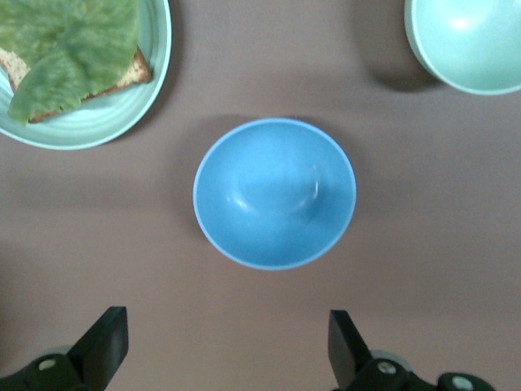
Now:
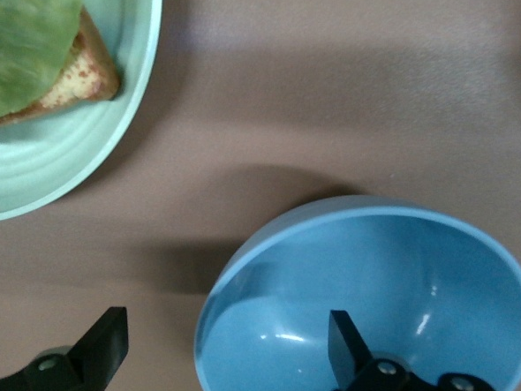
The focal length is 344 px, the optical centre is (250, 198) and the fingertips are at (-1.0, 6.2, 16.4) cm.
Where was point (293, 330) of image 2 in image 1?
[243, 200]
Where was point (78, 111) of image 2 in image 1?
[130, 90]
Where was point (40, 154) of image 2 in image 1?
[111, 114]
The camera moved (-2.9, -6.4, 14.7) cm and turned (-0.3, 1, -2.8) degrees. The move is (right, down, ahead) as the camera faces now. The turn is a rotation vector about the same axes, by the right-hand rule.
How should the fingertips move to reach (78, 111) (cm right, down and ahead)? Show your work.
Match in image 1: (130, 90)
Lens distortion: small
Corrected for the turn = (130, 90) rotated by (0.3, -1, 2.8) degrees = (129, 81)
Parallax in x = 129 - 78 = 51 px
Pixels from centre = 129 - 250 = -121 px
Depth = (focal length · move right - pixels from centre · move ahead) / parallax = (344 · (-2.9) - (-121) · 14.7) / 51 = (-997.6 - (-1778.7)) / 51 = 781.1 / 51 = 15.3 cm
Right of the camera = (x - centre x) · depth / focal length = (78 - 250) · 15.3 / 344 = -7.6 cm
Down from the camera = (y - centre y) · depth / focal length = (111 - 198) · 15.3 / 344 = -3.9 cm
Offset = (right, down, depth) - fingertips = (-7.6, -3.9, 15.3) - (-1.0, 6.2, 16.4) = (-6.6, -10.1, -1.1) cm
Would the fingertips close on that exact spot? no
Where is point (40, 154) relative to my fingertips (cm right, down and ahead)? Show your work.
Match in image 1: (111, 114)
Lens distortion: small
Corrected for the turn = (111, 114) rotated by (0.3, -1, 2.8) degrees = (108, 105)
Parallax in x = 108 - 40 = 68 px
Pixels from centre = 108 - 250 = -142 px
Depth = (focal length · move right - pixels from centre · move ahead) / parallax = (344 · (-2.9) - (-142) · 14.7) / 68 = (-997.6 - (-2087.4)) / 68 = 1089.8 / 68 = 16.0 cm
Right of the camera = (x - centre x) · depth / focal length = (40 - 250) · 16.0 / 344 = -9.8 cm
Down from the camera = (y - centre y) · depth / focal length = (154 - 198) · 16.0 / 344 = -2.0 cm
Offset = (right, down, depth) - fingertips = (-9.8, -2.0, 16.0) - (-1.0, 6.2, 16.4) = (-8.8, -8.2, -0.4) cm
Would the fingertips close on that exact spot? no
